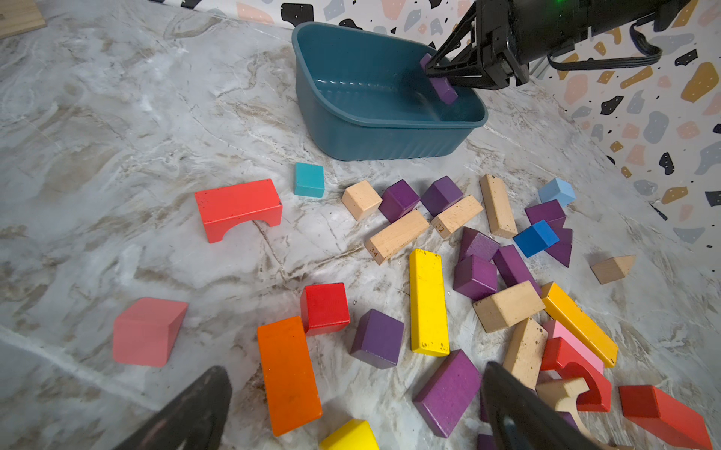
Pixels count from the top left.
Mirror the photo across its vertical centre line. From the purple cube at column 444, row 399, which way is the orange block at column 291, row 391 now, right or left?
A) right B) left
A
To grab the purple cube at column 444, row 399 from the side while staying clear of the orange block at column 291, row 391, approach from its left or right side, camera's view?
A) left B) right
B
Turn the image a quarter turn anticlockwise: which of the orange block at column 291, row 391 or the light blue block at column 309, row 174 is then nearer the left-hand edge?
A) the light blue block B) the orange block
A
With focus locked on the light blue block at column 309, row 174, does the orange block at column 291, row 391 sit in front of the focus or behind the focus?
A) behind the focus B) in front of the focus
B
